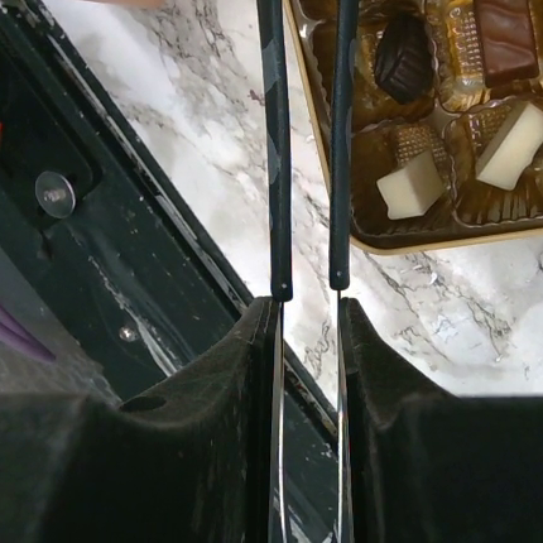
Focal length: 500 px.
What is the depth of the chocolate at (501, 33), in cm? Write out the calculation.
Actual span ~ 1.9 cm
Edge pixels: (479, 37), (533, 29)
Span in the image = sqrt((533 - 479)**2 + (37 - 29)**2) = 55 px
Distance = focal length * actual span / span in the image = 500 * 1.9 / 55 = 17.3 cm
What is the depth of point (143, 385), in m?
0.344
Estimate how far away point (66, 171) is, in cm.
29.9
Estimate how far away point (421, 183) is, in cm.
20.6
